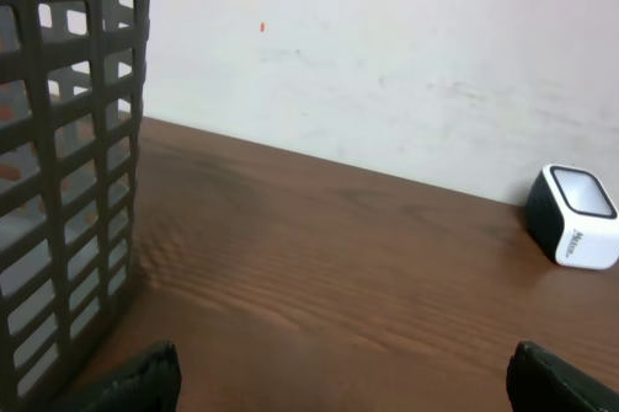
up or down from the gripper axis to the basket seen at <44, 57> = up
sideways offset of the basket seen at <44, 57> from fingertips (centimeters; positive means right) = -10.5
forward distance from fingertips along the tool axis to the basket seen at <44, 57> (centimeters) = 8.1
